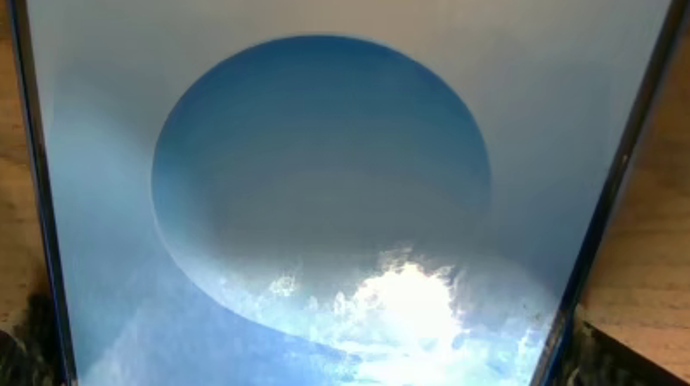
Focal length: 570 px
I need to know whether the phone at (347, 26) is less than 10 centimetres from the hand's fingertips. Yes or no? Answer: Yes.
